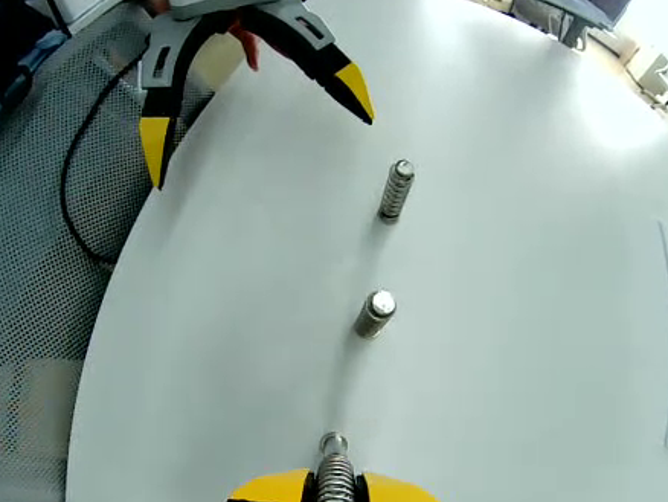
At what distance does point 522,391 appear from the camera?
190mm

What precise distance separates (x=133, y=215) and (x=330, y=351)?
0.226 metres

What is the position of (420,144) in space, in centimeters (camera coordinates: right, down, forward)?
(7.6, -9.9, 27.5)

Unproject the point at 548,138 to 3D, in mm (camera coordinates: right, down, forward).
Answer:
(244, -146, 302)

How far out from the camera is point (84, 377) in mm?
182

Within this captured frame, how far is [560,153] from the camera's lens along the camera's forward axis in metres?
0.294

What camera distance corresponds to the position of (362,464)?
0.169 metres

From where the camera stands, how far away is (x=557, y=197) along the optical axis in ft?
0.869

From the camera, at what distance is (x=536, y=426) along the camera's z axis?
0.588 feet

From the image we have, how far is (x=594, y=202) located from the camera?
27.0cm

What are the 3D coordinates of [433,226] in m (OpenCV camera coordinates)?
(0.076, -0.021, 0.240)

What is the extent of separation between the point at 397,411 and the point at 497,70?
0.433 metres

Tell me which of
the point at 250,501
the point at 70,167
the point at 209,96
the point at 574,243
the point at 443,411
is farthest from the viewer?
the point at 209,96

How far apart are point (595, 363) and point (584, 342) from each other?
23mm

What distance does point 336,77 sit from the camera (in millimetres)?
209

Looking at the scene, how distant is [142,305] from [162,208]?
83 mm

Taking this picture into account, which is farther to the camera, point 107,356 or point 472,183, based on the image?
point 472,183

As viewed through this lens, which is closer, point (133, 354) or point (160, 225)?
point (133, 354)

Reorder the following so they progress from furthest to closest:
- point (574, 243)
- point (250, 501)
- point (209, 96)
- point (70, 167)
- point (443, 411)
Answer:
point (209, 96) → point (574, 243) → point (70, 167) → point (443, 411) → point (250, 501)

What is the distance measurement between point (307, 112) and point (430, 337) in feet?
0.739

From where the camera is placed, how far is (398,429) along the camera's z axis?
180 millimetres

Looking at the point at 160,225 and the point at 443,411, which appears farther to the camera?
the point at 160,225

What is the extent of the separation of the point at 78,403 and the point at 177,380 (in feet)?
0.325
